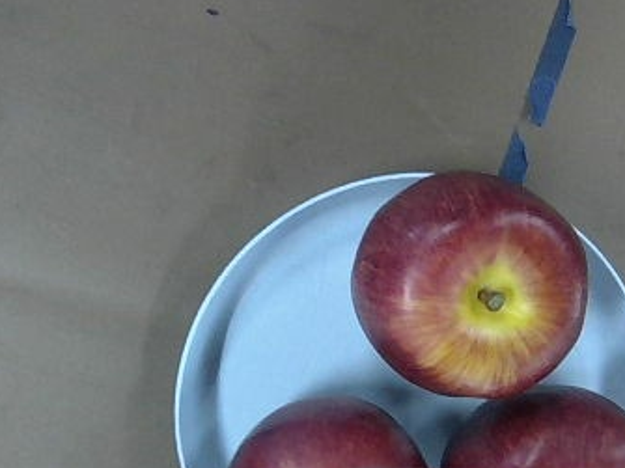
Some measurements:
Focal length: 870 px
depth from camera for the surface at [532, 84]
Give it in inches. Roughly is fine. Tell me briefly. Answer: The estimated depth of the surface at [532, 84] from the camera is 13 in.
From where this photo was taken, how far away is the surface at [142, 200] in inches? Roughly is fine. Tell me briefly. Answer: In this image, the depth of the surface at [142, 200] is roughly 13 in.
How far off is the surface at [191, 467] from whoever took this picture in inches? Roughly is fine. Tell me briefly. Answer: The surface at [191, 467] has a depth from the camera of 13 in.
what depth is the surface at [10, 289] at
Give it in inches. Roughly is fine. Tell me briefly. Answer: The surface at [10, 289] is at a depth of 13 in.
